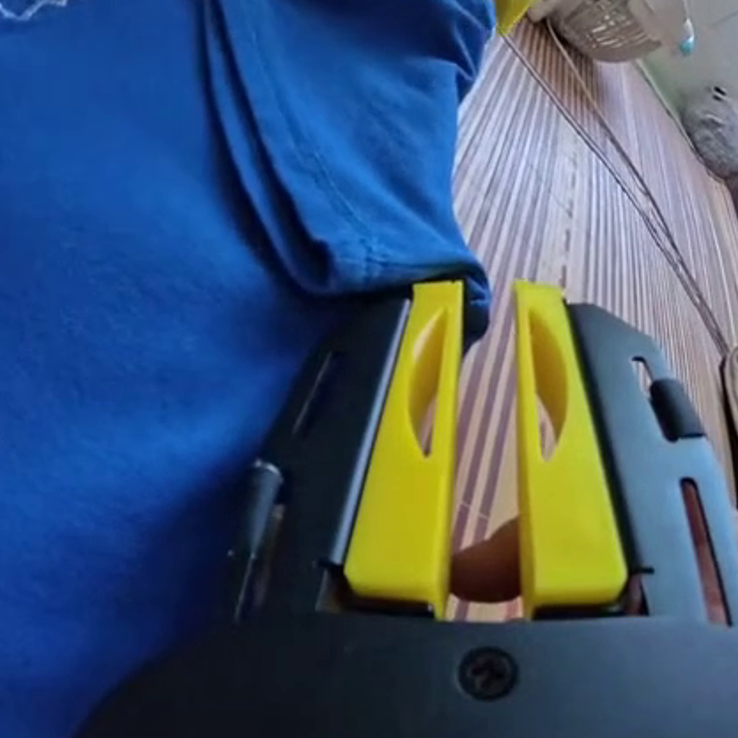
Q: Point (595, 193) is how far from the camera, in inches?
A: Around 19.3 inches.
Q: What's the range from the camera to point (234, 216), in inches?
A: I'd say 7.9 inches.
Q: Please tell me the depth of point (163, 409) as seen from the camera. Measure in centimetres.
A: It's 17.0 centimetres away.
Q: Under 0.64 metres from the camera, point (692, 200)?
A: nope
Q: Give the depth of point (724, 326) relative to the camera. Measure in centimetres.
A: About 76.1 centimetres from the camera.
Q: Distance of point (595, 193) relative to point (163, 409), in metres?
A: About 0.502 metres, straight-line.
